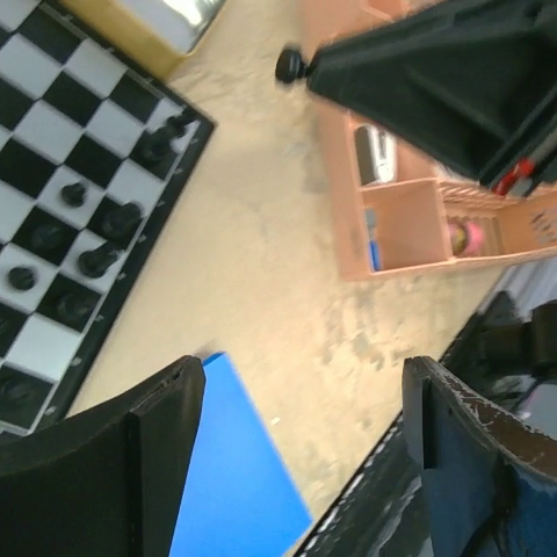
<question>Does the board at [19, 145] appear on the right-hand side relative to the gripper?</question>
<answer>No.</answer>
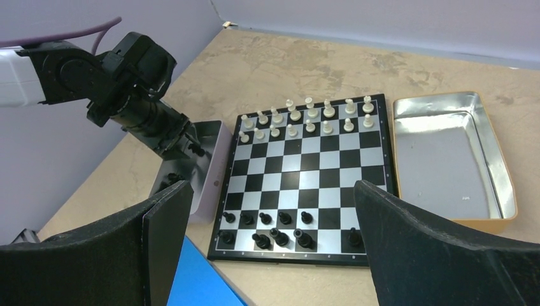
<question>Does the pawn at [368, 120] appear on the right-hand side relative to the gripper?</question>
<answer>Yes.</answer>
